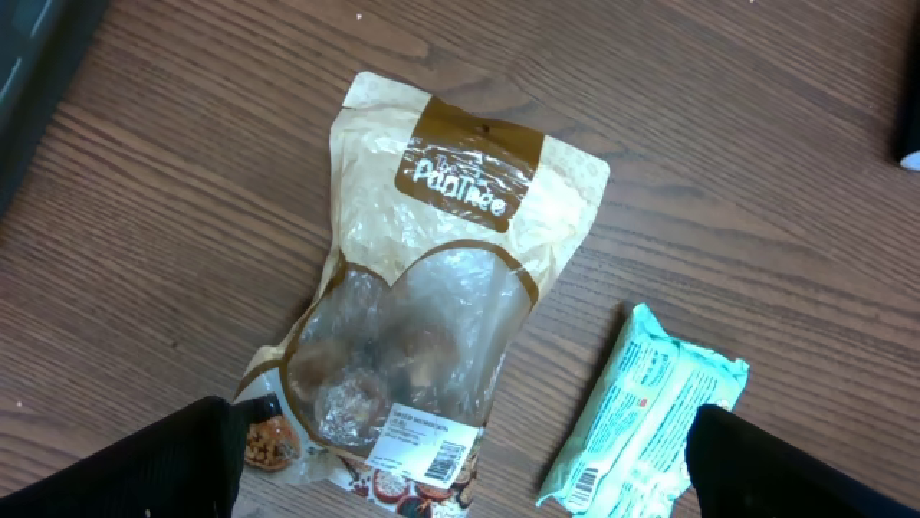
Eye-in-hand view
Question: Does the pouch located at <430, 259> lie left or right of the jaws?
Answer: left

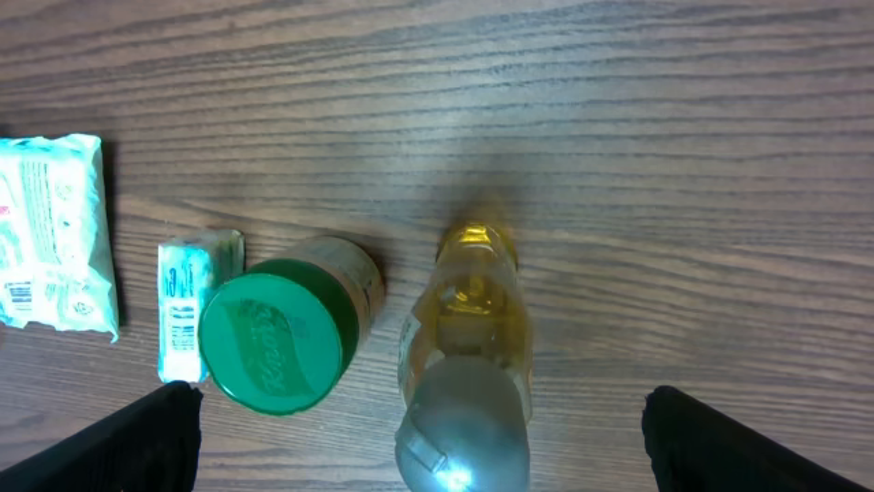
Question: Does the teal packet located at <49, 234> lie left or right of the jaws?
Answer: left

